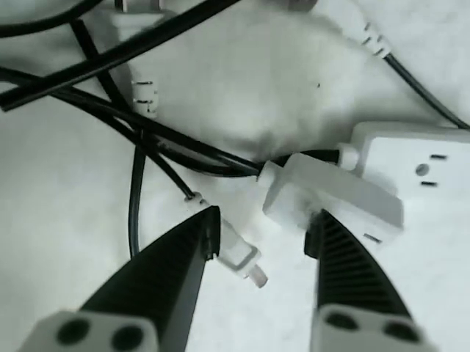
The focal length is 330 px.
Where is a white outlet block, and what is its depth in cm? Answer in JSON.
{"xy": [415, 160], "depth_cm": 13.3}
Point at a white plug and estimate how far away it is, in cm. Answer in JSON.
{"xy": [239, 256], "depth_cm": 14.1}
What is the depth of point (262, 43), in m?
0.128
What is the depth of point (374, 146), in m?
0.132
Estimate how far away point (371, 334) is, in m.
0.071
